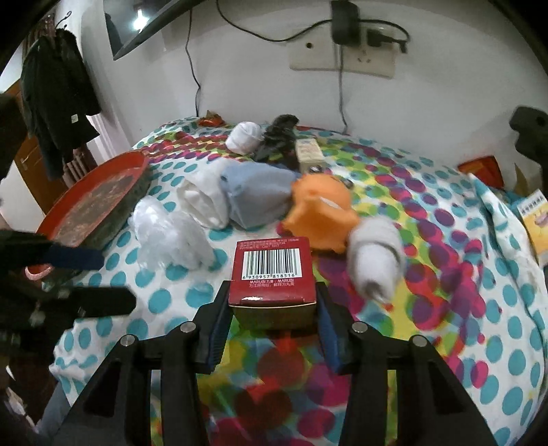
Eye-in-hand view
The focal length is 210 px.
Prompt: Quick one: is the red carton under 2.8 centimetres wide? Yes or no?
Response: no

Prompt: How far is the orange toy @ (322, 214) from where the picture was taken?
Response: ~13.6 centimetres

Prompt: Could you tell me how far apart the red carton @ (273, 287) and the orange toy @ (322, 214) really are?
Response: ~6.1 centimetres

